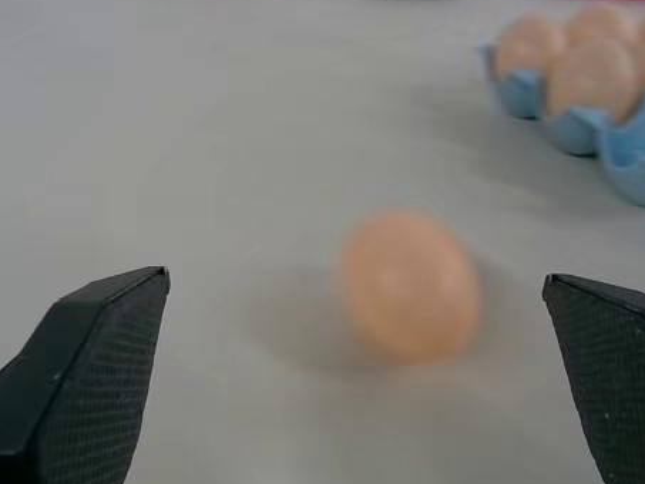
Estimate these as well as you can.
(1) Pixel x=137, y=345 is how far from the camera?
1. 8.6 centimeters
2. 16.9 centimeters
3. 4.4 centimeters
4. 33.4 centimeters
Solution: 1.
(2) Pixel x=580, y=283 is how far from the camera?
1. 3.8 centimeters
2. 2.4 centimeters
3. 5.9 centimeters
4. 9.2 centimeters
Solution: 4.
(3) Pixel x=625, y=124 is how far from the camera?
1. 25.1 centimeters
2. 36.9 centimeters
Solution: 1.
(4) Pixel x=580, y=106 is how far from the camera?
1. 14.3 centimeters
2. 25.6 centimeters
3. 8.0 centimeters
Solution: 2.
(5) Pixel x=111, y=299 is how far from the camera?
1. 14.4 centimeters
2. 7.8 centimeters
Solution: 2.
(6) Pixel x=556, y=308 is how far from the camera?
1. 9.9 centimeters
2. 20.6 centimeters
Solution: 1.
